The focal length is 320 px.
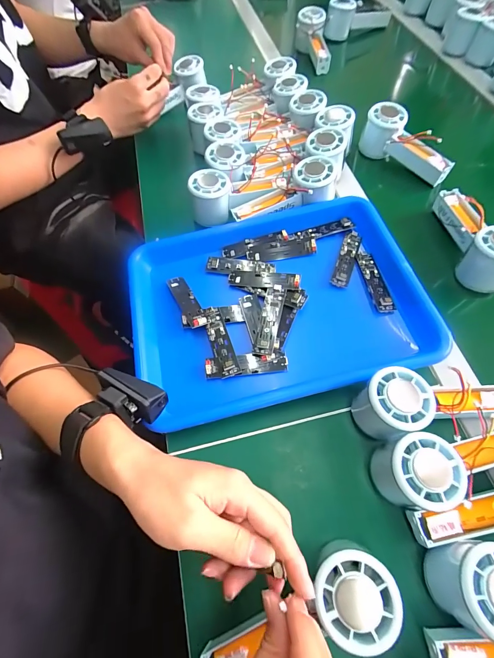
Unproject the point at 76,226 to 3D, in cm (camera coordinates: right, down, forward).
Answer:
(-32.5, -19.6, 60.3)

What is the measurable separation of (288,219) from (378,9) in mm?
621

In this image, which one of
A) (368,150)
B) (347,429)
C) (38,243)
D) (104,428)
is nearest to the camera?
(104,428)

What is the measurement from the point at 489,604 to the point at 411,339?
0.233 metres

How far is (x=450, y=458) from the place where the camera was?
257 millimetres

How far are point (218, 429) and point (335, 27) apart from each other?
882mm

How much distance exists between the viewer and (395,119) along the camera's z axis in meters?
0.463

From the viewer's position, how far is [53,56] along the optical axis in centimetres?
62.6

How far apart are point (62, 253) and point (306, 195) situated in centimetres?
44.7

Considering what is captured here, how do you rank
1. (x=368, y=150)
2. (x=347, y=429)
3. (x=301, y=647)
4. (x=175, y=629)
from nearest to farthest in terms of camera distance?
(x=301, y=647) < (x=347, y=429) < (x=175, y=629) < (x=368, y=150)

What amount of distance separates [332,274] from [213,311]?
0.519 feet

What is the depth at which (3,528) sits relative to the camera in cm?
20.1

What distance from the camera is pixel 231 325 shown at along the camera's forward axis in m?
0.386

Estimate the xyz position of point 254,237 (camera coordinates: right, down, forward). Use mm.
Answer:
(11, -128, 439)

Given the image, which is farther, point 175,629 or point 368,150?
point 368,150

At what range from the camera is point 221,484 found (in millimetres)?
227

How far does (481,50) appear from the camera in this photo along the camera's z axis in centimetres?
60.0

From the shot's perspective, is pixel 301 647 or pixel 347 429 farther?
pixel 347 429

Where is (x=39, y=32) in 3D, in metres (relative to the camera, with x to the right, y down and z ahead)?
(-0.397, -0.569, 0.604)

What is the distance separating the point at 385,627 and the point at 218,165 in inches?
20.22

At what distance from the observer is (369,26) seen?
0.701m

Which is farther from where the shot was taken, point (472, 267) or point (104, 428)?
point (472, 267)

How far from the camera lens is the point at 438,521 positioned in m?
0.259
